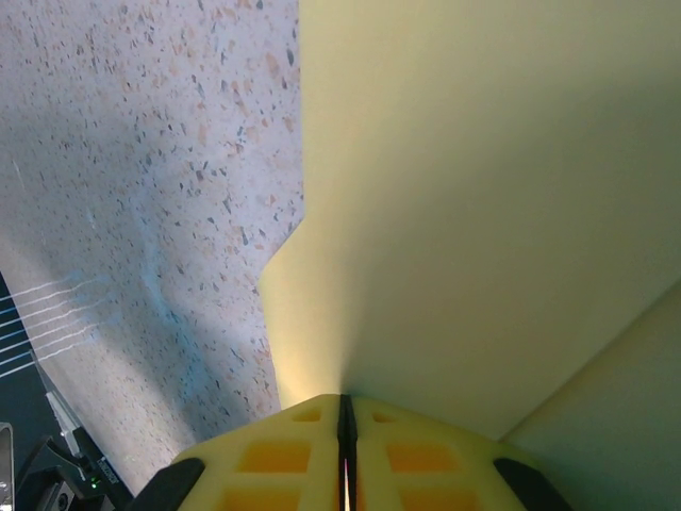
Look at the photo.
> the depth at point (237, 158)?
0.092 m
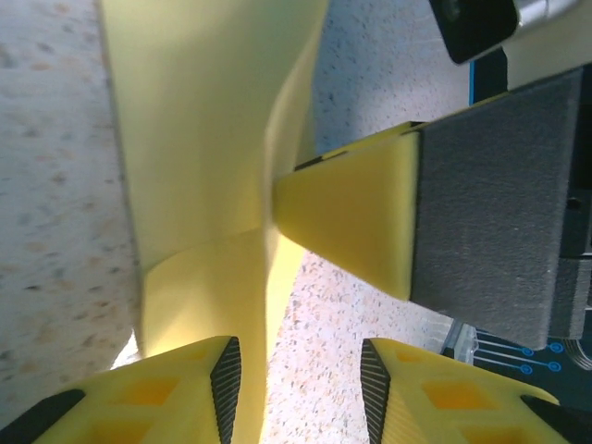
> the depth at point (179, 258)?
0.107 m
